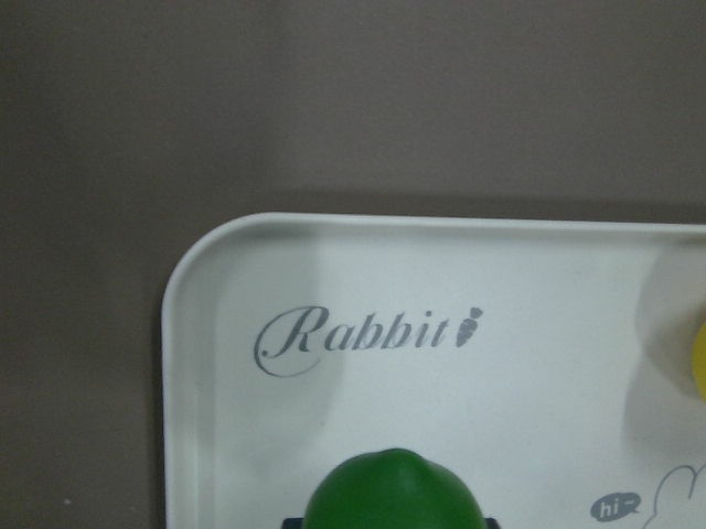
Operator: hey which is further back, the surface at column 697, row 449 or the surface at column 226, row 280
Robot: The surface at column 697, row 449.
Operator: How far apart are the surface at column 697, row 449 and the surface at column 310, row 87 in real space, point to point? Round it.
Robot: 0.25 m.
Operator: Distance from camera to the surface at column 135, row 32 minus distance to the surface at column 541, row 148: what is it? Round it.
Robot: -0.04 m.
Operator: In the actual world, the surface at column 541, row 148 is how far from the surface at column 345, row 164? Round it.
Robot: 0.07 m.
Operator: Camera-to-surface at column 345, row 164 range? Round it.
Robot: 0.18 m.
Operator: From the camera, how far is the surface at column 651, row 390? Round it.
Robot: 0.24 m.
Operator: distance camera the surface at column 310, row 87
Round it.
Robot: 0.17 m.
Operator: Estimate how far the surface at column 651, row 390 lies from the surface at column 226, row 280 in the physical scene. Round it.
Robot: 0.20 m.
